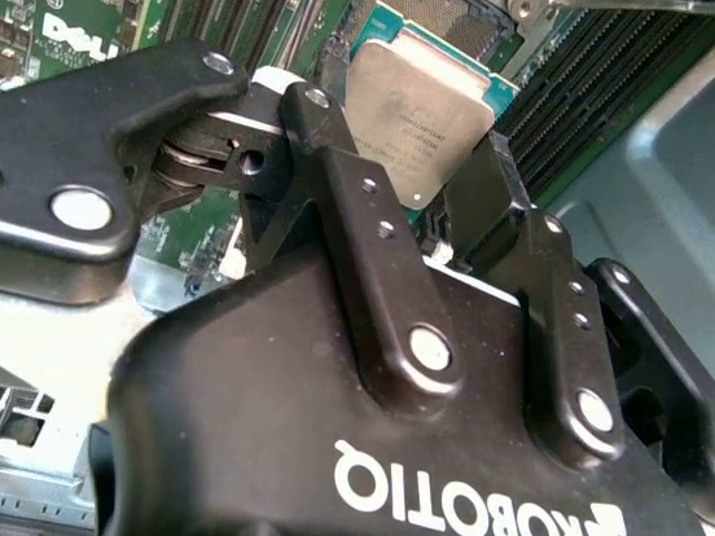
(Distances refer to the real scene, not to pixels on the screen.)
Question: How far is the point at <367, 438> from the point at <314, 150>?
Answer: roughly 2 inches

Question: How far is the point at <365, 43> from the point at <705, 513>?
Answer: roughly 4 inches

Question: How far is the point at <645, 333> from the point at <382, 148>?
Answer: roughly 3 inches

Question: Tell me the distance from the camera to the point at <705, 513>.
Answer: roughly 3 inches

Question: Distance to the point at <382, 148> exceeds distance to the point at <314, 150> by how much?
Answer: roughly 2 inches

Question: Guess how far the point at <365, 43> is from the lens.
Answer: roughly 5 inches

